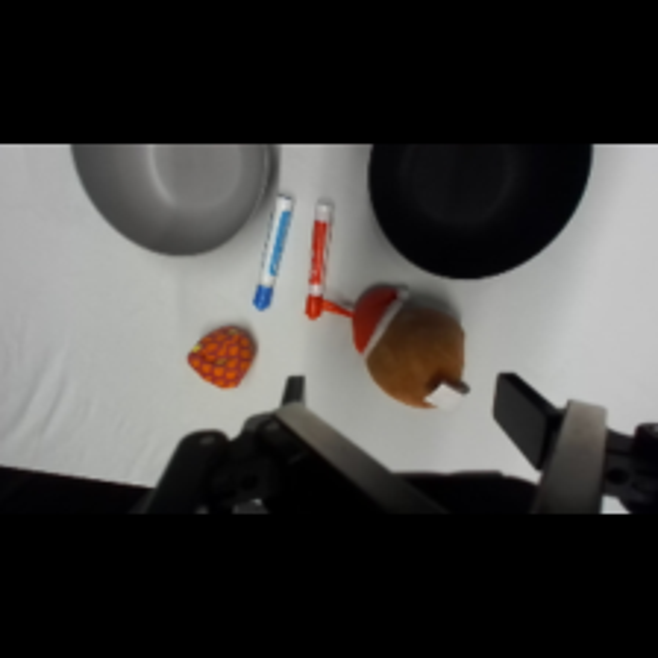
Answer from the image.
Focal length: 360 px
The real-world width of the small red-orange ball located at (221, 353) is close to six centimetres.
The vector from the small red-orange ball located at (221, 353) to the round matte black bowl located at (480, 207) has a length of thirty-one centimetres.
